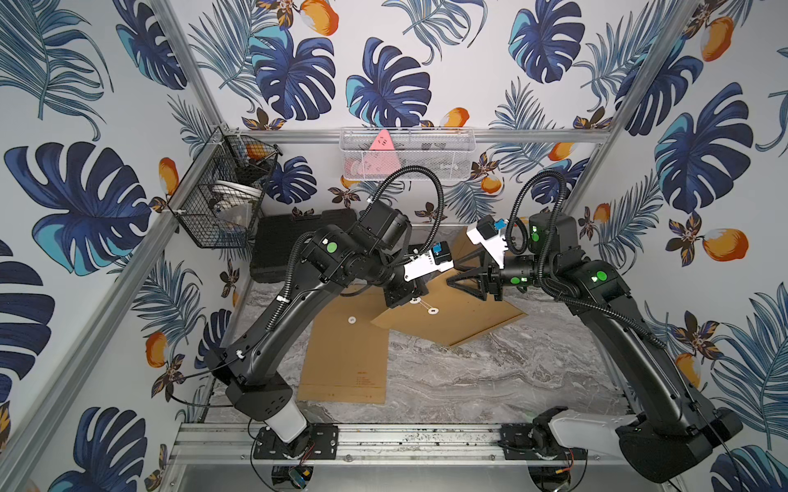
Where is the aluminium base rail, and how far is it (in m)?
(382, 443), 0.773 m
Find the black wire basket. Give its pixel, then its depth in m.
(213, 208), 0.858 m
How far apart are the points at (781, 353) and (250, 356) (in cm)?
86.3
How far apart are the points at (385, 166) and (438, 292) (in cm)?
44.8
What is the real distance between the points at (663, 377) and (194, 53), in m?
1.18
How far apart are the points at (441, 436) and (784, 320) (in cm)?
69.3
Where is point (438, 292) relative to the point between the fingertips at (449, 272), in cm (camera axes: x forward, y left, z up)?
1.5, 2.0, -4.1
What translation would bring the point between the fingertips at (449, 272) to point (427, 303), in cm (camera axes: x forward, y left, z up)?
4.4, 4.0, -6.8
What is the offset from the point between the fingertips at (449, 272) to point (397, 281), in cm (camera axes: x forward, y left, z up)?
-8.0, 10.5, -1.1
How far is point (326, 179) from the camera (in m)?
1.12
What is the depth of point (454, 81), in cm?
84.6
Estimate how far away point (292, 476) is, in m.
0.72
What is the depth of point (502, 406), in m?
0.82
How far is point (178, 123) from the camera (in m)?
0.79
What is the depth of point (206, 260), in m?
0.80
